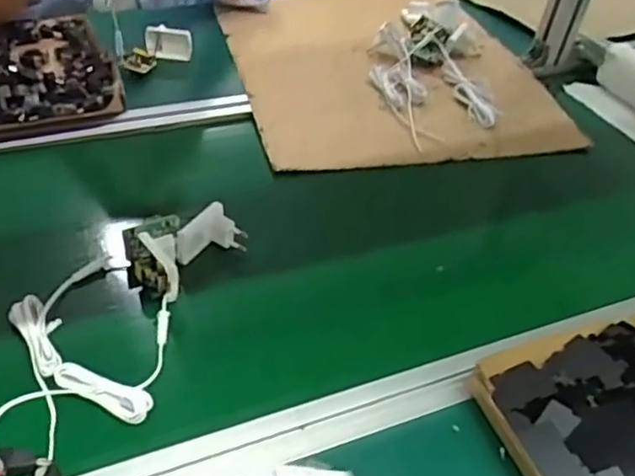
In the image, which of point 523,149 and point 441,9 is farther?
point 441,9

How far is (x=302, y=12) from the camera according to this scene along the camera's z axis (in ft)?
3.385

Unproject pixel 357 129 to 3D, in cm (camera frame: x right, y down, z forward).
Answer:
(4.9, -13.5, 78.9)

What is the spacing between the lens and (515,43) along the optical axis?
1032 mm

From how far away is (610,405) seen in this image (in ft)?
1.513

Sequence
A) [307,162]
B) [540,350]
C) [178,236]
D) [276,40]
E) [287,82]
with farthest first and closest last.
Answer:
[276,40] > [287,82] > [307,162] > [178,236] > [540,350]

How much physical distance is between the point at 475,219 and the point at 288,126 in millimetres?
497

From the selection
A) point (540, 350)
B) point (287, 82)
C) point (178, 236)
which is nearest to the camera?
point (540, 350)

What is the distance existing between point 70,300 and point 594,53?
2.818 ft

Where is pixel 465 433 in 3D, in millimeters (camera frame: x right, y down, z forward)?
(111, 146, 473)

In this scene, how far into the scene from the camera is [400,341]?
4.340 feet

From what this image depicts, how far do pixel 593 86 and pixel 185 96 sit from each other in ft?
1.963

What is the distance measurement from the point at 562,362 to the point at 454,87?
0.489 metres

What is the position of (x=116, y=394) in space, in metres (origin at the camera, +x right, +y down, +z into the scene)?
(-0.146, 0.114, 0.458)

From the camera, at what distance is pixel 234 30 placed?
975 millimetres

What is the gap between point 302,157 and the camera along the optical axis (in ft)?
2.392

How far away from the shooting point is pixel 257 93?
826 millimetres

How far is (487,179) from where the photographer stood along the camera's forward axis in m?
1.094

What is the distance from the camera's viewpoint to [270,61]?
2.948ft

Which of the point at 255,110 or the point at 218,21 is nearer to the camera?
the point at 255,110

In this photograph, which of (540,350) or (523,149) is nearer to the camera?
(540,350)

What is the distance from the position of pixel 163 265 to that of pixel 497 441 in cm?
30.1

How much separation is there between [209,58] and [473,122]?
38.1 cm
